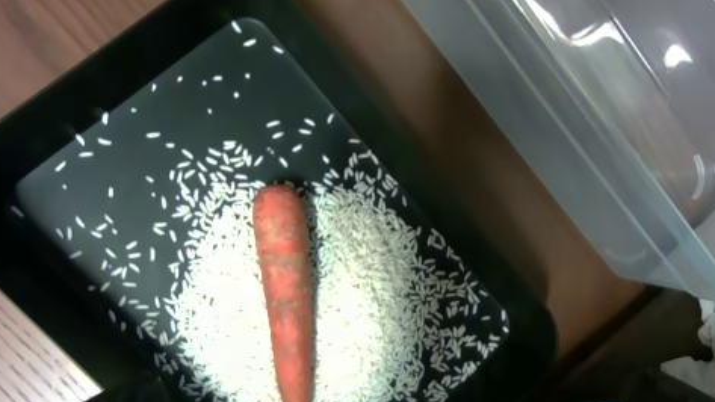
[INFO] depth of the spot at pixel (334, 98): 0.285 metres
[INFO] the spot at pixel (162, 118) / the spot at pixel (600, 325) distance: 0.297 metres
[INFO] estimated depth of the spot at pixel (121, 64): 0.255 metres
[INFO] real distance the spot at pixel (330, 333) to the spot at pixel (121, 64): 0.178 metres
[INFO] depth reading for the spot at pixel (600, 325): 0.311 metres
